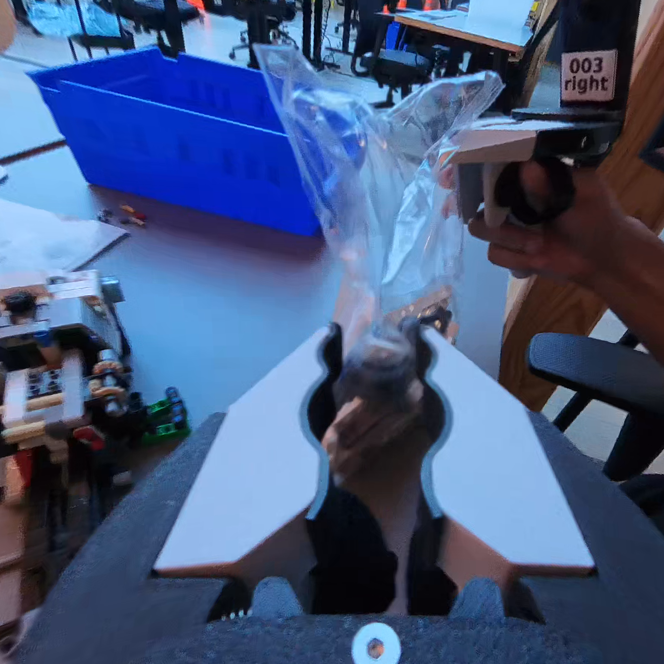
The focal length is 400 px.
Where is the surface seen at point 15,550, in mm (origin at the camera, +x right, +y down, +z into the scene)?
(-153, 109, 208)

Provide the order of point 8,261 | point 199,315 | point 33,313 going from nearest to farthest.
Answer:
point 33,313, point 199,315, point 8,261

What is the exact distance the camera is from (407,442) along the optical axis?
0.869 ft

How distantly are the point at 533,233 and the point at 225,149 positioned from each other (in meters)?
0.30

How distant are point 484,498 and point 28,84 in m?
3.88

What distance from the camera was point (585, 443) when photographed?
112.6cm

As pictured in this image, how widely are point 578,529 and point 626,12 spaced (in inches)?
12.62

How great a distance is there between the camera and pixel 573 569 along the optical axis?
0.179 feet

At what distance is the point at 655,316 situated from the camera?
0.959 ft

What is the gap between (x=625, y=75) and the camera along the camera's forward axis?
0.26 m

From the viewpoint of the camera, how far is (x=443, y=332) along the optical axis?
0.15m

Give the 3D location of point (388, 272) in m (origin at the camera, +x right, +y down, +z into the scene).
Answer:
(0.022, -0.020, 0.145)

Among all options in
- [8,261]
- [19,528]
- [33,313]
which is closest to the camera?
[19,528]

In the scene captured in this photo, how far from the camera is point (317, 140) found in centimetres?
15.5

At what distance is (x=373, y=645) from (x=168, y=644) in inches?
1.06

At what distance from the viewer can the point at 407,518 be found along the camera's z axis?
224 mm

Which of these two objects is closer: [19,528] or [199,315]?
[19,528]

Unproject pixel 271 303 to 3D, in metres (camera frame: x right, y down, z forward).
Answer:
(-0.050, -0.022, 0.370)

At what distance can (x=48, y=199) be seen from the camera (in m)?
0.47

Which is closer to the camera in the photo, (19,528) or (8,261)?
(19,528)

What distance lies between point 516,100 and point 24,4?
459.1cm

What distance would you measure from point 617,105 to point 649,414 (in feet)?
0.93
